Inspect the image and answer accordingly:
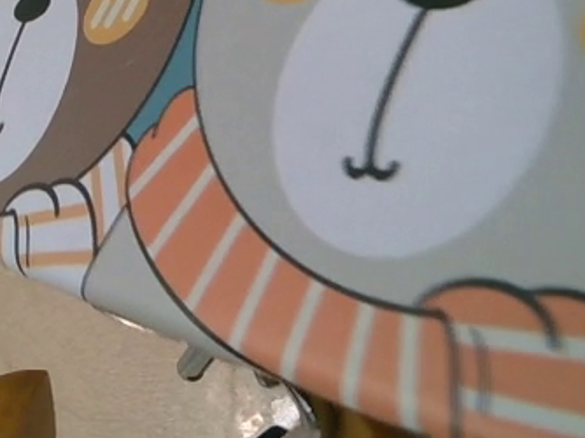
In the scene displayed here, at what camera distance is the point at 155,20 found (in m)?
0.06

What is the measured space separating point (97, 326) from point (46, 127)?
0.10 m

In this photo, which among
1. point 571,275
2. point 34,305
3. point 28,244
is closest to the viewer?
point 571,275

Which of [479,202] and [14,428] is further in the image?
[14,428]

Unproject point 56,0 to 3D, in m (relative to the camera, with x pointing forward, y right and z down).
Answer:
(0.068, -0.025, -0.023)

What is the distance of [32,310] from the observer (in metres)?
0.17

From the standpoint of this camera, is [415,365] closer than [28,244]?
Yes

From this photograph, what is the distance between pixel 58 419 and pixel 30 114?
0.12m

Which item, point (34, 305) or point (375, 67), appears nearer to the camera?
point (375, 67)

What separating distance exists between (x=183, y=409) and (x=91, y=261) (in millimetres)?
91

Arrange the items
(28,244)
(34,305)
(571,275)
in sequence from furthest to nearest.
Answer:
1. (34,305)
2. (28,244)
3. (571,275)

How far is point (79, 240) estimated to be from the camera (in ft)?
0.19

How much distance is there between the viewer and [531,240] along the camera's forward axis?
3.9 cm

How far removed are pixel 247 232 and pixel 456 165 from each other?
0.050 ft

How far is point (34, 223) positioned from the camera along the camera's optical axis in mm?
63

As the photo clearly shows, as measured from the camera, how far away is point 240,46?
0.05m

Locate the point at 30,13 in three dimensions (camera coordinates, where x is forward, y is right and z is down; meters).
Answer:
(0.070, -0.029, -0.023)

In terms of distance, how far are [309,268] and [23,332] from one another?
14.9cm

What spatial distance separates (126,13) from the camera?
2.43 inches

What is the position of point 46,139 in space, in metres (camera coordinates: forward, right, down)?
(0.064, -0.024, -0.008)

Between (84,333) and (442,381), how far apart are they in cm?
13.5

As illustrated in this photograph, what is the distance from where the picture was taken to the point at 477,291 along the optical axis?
4.0 centimetres

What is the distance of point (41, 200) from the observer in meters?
0.06
